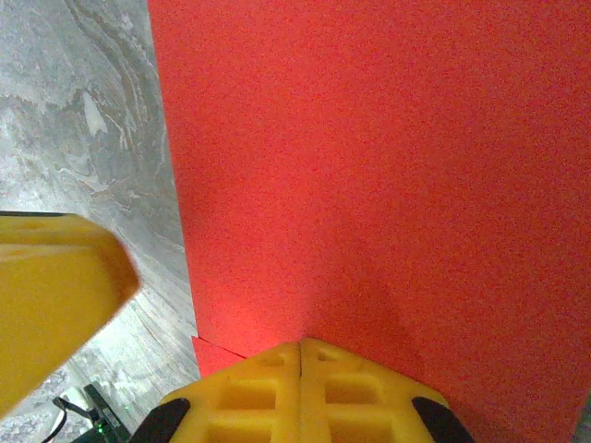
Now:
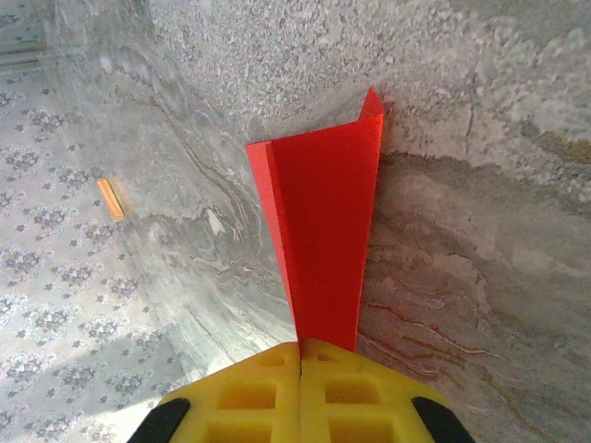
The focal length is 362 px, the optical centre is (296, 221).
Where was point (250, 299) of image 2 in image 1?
[134, 238]
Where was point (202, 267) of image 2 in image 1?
[71, 182]
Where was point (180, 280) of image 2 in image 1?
[41, 197]
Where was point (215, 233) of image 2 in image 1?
[92, 132]
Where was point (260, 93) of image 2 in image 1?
out of view
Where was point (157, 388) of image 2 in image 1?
hidden
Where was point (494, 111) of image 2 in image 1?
out of view
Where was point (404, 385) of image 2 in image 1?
on the gripper
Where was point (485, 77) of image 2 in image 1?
out of view
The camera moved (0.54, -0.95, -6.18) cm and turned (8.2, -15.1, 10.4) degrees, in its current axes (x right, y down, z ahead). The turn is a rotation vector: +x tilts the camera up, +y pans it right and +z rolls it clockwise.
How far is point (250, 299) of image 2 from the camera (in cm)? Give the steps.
Same point in image 1: (134, 238)
Lens distortion: small
Without the rotation = (134, 238) rotated by (-8.2, 15.1, -10.4) degrees = (246, 307)
Disparity in y = 307 - 299 = 8 px, too small to triangulate
Depth by eye: about 23.4 cm
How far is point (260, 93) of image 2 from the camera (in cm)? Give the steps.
Same point in image 1: out of view, so can't triangulate
Depth by eye: about 13.5 cm
